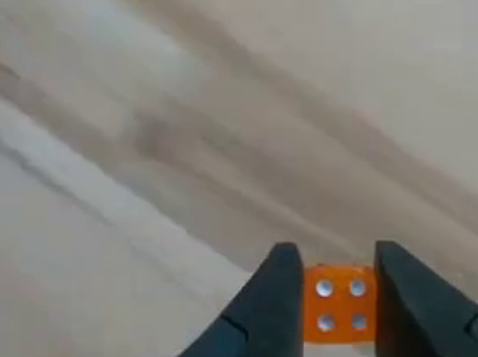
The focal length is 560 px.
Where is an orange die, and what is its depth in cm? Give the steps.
Position in the image: (340, 302)
Edge pixels: (340, 264), (340, 344)
Size in pixels = 344 − 264 = 80 px
True size ≈ 1.4 cm
Depth = focal length × true size / size in pixels = 560 × 1.4 / 80 = 9.8 cm
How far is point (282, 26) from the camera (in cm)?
17.9
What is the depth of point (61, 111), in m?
0.17
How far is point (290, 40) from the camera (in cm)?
17.7
